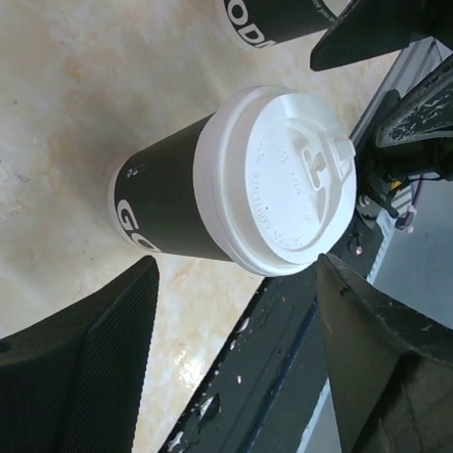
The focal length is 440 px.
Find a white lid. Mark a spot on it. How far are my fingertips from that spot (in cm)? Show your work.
Where the fingertips would meet: at (237, 265), depth ≈ 14.9 cm
White lid: at (273, 156), depth ≈ 19.0 cm
Ahead = object depth − fingertip depth = 19.0 − 14.9 = 4.1 cm
Right of the fingertips ≈ 1.5 cm
Down from the fingertips ≈ -4.1 cm
Total distance = √(ahead² + right² + down²) = √(4.1² + 1.5² + (-4.1)²) = 6.0 cm
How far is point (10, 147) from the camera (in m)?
0.229
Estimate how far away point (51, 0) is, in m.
0.253
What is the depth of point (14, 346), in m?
0.076
